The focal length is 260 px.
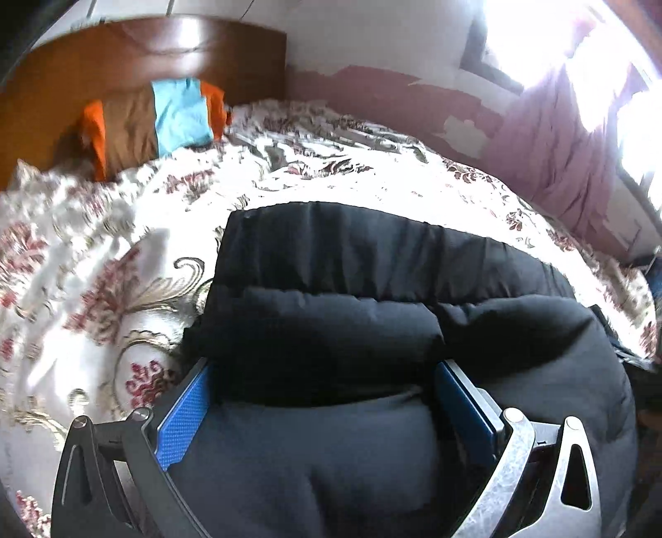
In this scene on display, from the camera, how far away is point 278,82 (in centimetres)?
96.0

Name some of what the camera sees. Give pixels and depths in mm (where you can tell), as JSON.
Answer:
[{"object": "flowered bedspread", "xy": [103, 269]}, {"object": "large dark padded garment", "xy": [372, 298], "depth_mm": 104}, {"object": "wooden headboard", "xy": [123, 57]}]

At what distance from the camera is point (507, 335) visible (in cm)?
9.8

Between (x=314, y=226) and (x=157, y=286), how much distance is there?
11.1cm

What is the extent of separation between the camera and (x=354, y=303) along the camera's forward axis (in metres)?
0.100

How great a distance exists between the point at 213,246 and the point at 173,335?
8.0cm

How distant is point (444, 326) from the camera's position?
10.4 centimetres

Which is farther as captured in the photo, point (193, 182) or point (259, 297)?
point (193, 182)

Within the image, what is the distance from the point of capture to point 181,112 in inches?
20.00

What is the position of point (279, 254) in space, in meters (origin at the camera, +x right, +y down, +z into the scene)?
(-0.019, -0.014, 0.102)

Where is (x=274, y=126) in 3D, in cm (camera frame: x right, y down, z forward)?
(-19.8, -61.7, 81.6)

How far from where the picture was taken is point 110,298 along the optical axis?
0.161 m

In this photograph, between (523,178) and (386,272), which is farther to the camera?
(523,178)

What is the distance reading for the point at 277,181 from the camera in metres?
0.310

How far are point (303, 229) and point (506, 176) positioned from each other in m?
1.176

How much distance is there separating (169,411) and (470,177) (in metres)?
0.899

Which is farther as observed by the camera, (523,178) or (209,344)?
(523,178)

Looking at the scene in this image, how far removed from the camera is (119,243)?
10.60 inches
